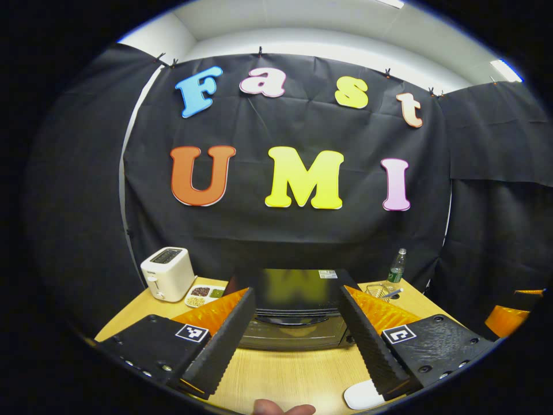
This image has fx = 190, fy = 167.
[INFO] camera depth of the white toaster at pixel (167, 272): 46 cm
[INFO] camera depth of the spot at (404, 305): 44 cm
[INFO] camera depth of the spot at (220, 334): 7 cm
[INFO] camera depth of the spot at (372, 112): 70 cm
